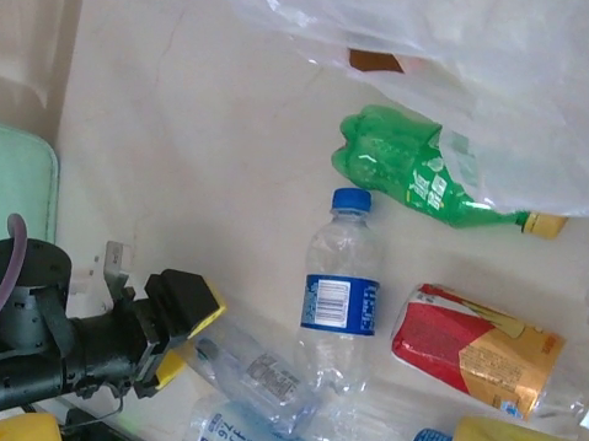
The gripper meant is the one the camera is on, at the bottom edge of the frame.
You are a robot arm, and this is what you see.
Question: Tell me how far the end effector's fingertips are from the blue-labelled bottle near (343, 257). Round it.
Answer: 27 cm

Question: how far the green bottle near (390, 155) from gripper fingers
Round it.
Answer: 28 cm

